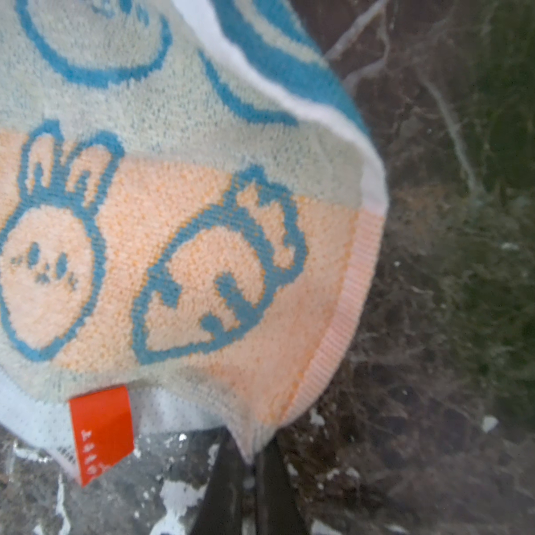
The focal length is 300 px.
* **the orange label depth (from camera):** 91 mm
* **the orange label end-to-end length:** 24 mm
